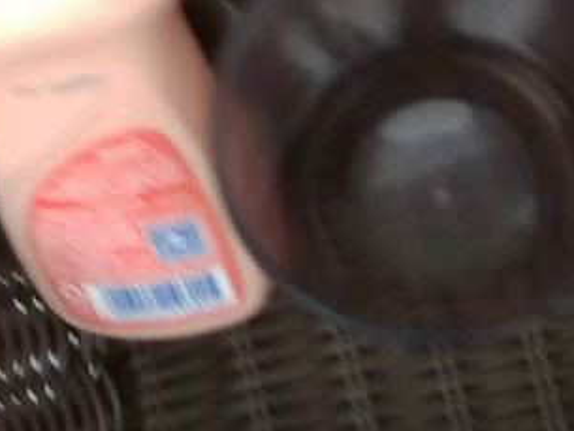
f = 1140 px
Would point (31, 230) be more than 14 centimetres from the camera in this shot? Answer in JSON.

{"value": true}

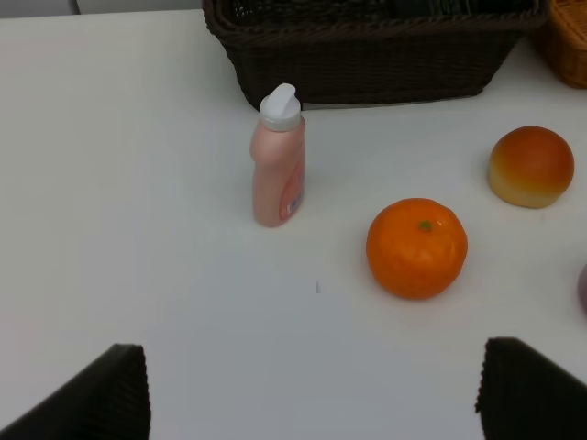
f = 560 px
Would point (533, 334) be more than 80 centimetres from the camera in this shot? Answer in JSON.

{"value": false}

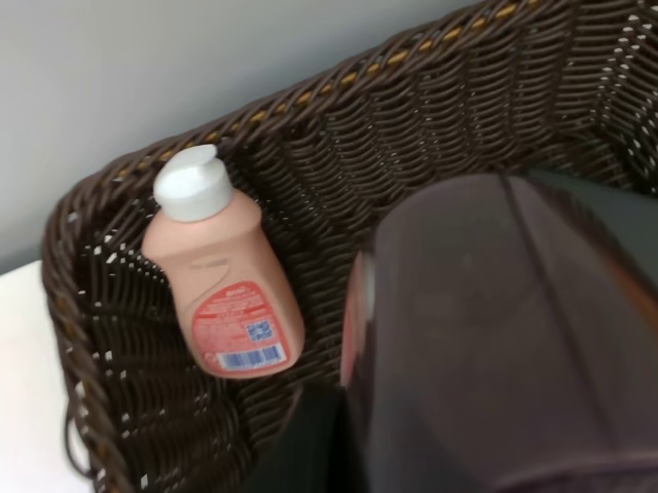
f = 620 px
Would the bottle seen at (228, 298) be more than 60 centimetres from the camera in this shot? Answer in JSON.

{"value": false}

